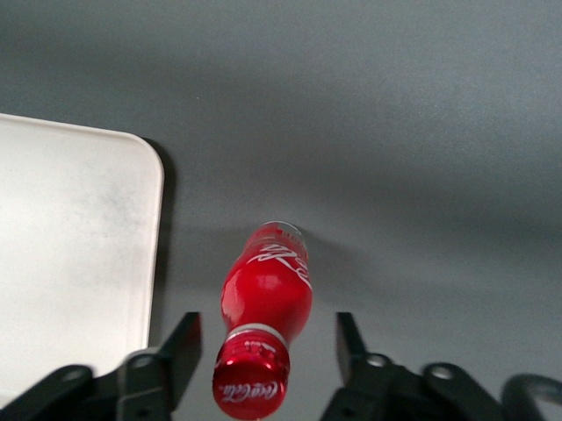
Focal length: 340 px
how far the surface at <321, 140> from the tray located at <79, 254>
A rough figure will do. -> around 24 cm
Is it the tray located at <79, 254> or the surface at <304, 268> that's farther from the camera? -> the tray located at <79, 254>
What distance separates the surface at <435, 60> from the surface at <522, 349>? A rough figure will do. -> around 27 cm
Could you work out the distance between the surface at <51, 170> and the surface at <24, 367>? A rough figure will do. -> around 19 cm
what is distance of the surface at <435, 60> to the camera
A rough figure will do. -> around 28 cm
